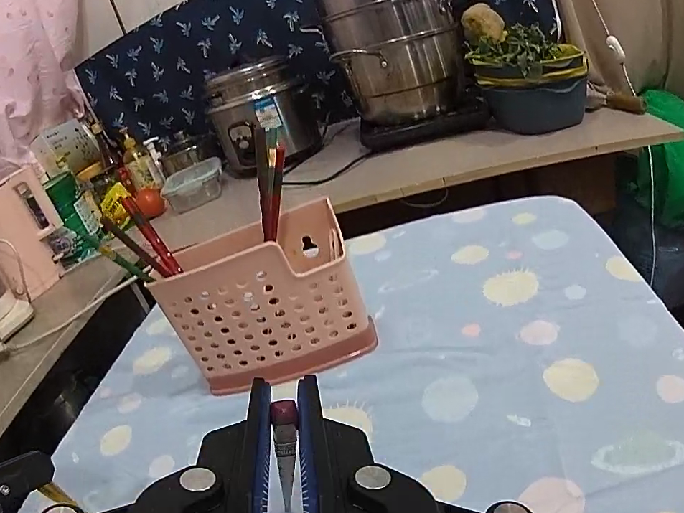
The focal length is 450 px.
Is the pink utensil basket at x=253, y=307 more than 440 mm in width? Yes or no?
No
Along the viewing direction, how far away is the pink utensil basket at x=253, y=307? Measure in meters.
The depth is 0.408 m.
